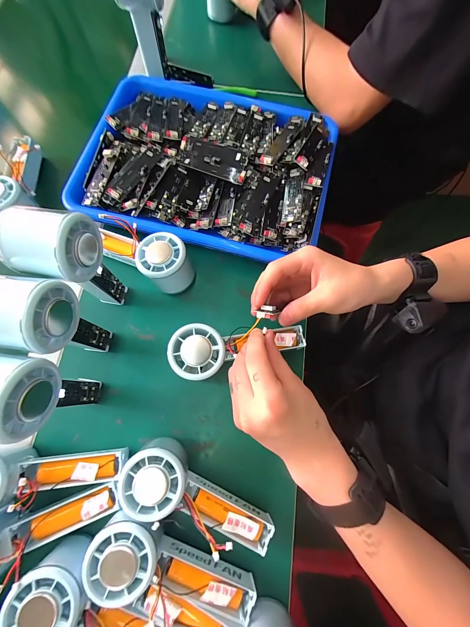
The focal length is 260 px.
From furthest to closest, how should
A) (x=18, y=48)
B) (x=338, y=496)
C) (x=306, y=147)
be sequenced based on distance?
1. (x=18, y=48)
2. (x=306, y=147)
3. (x=338, y=496)

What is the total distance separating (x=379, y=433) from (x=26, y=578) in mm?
375

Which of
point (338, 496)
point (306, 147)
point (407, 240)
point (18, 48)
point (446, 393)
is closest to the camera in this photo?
point (338, 496)

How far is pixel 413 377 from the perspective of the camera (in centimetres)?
33.2

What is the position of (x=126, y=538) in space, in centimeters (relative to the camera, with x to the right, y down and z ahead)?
(-9.2, 19.0, 21.7)

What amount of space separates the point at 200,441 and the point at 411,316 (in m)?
0.272

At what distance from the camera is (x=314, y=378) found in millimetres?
379

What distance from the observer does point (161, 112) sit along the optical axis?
376 millimetres

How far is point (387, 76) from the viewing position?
0.328 metres

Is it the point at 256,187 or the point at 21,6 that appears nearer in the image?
the point at 256,187

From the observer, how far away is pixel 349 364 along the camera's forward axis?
371mm

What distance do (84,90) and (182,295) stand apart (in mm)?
1036

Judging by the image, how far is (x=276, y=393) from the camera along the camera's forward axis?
7.96 inches

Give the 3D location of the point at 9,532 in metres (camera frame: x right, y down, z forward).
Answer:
(-0.203, 0.197, 0.230)

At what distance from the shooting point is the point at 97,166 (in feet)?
1.139

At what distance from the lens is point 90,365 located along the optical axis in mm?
311

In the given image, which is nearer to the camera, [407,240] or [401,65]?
[401,65]

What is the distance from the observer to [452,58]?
306 millimetres

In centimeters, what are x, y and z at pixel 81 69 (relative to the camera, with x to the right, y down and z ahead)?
(-49.2, -78.0, 82.1)

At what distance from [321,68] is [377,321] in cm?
38.5

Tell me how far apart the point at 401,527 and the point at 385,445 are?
0.089 metres

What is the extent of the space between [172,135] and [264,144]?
0.419 ft
